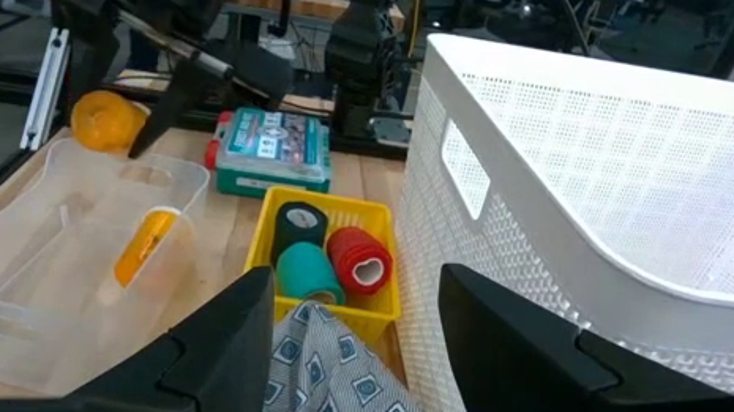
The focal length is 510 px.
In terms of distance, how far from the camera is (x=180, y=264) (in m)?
0.43

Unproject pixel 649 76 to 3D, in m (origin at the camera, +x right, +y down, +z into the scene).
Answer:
(0.226, -0.104, 0.436)

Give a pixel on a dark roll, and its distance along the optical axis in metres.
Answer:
(299, 221), 0.439 metres

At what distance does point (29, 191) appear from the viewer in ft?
1.55

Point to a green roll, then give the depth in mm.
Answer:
(310, 272), 396 mm

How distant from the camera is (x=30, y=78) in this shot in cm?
64.1

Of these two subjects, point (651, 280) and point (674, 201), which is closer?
point (651, 280)

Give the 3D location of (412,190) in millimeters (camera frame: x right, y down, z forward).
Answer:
(36, -13, 421)

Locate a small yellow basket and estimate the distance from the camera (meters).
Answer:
[267,210], 0.447 meters

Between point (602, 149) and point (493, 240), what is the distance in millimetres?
253

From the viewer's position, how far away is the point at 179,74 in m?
0.32

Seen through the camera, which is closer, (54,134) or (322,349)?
(322,349)

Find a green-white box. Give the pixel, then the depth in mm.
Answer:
(272, 150), 563 mm

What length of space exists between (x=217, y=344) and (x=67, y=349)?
289mm

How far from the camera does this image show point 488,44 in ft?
1.35

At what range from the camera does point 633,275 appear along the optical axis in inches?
6.32

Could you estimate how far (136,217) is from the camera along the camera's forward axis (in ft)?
1.58

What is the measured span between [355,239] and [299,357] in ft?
0.41

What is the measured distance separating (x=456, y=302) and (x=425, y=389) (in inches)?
10.02

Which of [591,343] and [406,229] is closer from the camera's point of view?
[591,343]

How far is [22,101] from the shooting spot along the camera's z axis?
2.084 ft

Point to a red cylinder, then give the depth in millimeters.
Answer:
(362, 261), 391 millimeters
